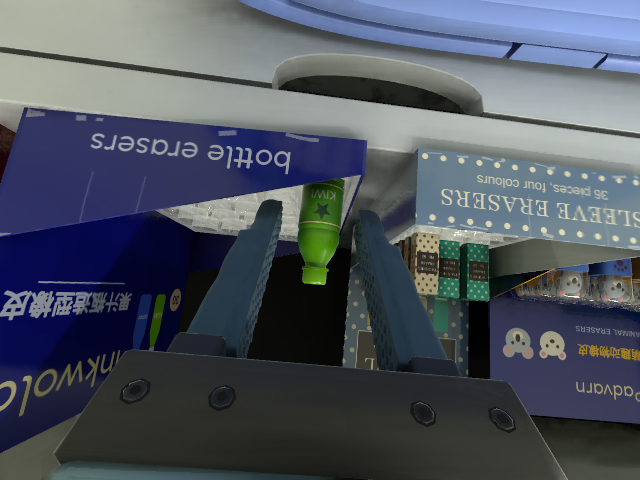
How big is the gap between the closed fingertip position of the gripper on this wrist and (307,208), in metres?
0.020

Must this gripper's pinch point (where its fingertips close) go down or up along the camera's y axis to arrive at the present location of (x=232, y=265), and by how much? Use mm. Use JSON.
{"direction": "down", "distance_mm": 21}

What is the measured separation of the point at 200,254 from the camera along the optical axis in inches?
13.39

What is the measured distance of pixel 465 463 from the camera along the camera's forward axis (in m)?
0.049

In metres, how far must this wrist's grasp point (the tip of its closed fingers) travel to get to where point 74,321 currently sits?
0.163

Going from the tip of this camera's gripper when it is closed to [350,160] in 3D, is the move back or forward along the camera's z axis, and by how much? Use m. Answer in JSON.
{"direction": "back", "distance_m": 0.028}

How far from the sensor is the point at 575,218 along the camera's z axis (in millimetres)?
143

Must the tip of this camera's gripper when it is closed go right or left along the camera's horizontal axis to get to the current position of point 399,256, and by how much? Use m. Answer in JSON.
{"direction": "right", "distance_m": 0.034}

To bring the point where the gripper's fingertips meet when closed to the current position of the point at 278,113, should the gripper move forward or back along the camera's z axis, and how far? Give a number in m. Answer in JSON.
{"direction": "back", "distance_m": 0.019}

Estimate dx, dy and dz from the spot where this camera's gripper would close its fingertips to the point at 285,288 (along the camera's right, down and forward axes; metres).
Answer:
(-0.050, 0.083, 0.270)

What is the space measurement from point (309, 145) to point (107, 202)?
0.313ft

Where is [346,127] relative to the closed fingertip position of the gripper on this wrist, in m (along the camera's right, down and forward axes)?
(0.014, -0.044, -0.018)

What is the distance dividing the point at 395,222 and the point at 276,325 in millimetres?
310

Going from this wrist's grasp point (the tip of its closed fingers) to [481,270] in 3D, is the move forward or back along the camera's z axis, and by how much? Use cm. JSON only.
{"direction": "forward", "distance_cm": 9.4}

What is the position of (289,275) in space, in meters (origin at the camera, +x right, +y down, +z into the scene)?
(-0.045, 0.053, 0.442)

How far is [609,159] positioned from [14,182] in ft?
0.962

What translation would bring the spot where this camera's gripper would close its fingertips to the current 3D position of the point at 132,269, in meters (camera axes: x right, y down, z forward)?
(-0.147, 0.035, 0.067)

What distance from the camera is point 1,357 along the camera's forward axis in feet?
0.465

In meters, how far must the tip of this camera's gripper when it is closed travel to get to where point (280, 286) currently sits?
0.288

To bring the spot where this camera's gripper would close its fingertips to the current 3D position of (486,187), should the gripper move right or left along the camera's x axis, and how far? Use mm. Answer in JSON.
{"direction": "right", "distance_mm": 80}
